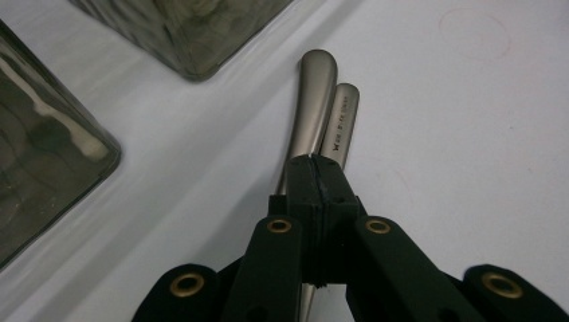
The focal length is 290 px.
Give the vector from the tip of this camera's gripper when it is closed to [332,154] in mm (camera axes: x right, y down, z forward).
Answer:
(11, -10, 12)

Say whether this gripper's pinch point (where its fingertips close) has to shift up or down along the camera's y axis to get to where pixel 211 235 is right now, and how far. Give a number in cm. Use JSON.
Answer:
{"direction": "down", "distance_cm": 2.1}

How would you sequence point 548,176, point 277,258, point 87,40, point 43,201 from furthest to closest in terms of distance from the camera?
point 87,40, point 548,176, point 43,201, point 277,258

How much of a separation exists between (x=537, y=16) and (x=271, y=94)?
164 millimetres

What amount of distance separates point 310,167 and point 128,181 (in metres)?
0.08

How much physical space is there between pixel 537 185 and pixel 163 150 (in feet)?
0.54

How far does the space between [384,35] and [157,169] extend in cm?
13.6

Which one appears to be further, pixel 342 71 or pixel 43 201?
pixel 342 71

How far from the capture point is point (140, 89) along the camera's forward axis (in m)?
0.14

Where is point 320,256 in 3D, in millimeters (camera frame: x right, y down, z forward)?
(9, 25, 76)

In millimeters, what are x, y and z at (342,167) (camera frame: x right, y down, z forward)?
(25, 2, 124)

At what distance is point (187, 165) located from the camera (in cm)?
12.5

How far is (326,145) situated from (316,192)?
0.05m

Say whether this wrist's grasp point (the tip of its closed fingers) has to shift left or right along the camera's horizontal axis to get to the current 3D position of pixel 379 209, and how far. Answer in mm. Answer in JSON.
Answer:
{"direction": "right", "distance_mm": 29}

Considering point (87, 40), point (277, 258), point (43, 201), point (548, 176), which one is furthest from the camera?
point (87, 40)

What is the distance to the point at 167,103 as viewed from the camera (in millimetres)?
137

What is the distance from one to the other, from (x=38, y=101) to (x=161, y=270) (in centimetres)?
6.7

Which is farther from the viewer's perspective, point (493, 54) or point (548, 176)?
point (493, 54)

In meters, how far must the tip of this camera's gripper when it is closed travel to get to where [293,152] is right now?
0.02

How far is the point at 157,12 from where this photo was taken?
10.7cm

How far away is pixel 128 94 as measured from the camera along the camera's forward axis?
13.9 centimetres

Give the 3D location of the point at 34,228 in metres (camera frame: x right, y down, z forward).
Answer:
(-0.092, 0.025, 0.106)

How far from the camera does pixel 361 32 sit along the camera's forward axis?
16.0cm

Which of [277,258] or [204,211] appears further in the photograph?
[204,211]

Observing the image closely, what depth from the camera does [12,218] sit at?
0.316 ft

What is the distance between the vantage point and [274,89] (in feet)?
0.47

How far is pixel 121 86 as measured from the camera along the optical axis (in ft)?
0.46
